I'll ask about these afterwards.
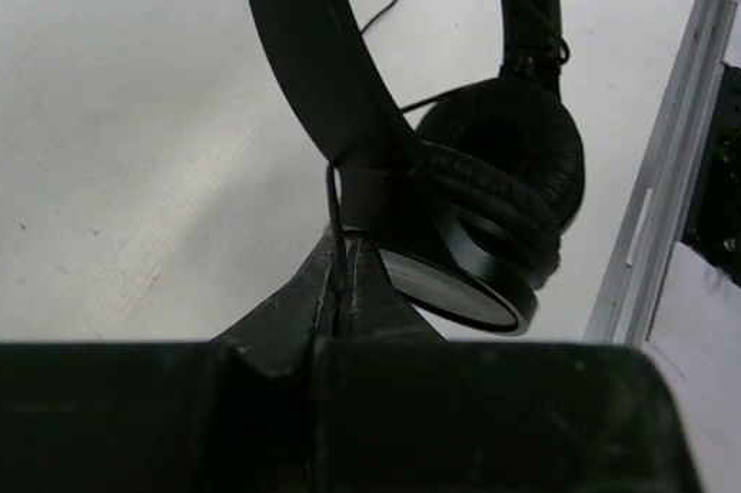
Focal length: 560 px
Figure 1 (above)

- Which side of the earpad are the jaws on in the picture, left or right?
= left
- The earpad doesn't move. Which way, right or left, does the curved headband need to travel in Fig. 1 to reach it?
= right
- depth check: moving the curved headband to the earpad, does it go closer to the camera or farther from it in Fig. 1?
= farther
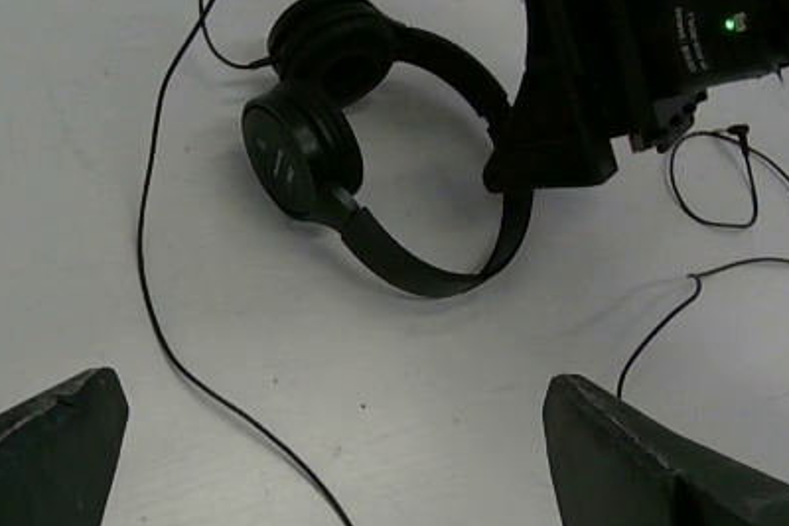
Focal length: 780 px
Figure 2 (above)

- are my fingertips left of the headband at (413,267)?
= Yes.
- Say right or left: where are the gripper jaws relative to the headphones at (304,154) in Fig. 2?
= right
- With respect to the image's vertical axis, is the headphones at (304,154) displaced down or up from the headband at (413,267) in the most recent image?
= up
